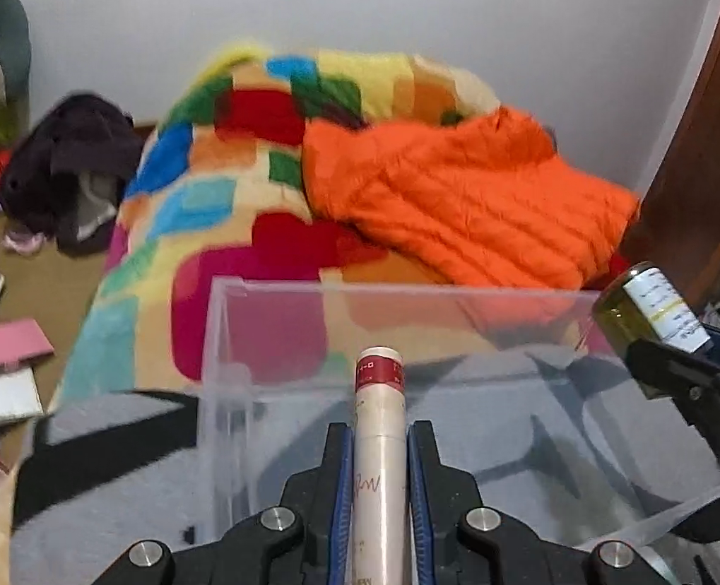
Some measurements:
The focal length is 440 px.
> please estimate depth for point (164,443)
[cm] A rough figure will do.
Looks like 22 cm.
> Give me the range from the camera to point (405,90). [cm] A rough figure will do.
I'd say 80 cm.
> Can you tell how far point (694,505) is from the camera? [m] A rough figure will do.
It's about 0.14 m away.
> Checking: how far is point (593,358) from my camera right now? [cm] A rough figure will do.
Looks like 29 cm.
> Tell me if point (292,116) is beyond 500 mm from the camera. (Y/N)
Y
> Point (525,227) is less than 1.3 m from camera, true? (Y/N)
Y
